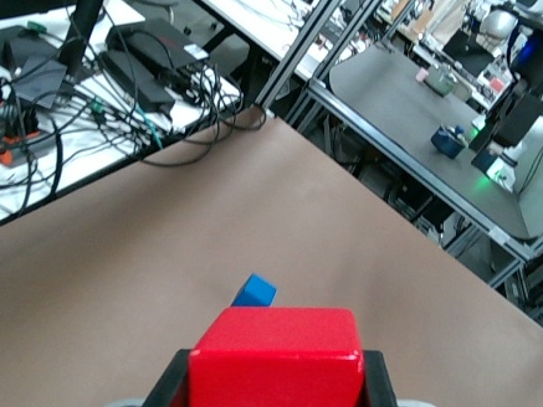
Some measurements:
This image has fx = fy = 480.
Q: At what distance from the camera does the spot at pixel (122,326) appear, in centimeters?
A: I'd say 66.4 cm.
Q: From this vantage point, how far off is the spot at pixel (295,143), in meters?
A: Looks like 1.445 m.
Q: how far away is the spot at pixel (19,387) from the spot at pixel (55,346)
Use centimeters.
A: About 6.3 cm apart.
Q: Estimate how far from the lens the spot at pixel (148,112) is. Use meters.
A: Somewhere near 1.097 m.
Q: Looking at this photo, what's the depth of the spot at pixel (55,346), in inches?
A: That's 23.4 in.
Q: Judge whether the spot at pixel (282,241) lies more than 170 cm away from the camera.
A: no
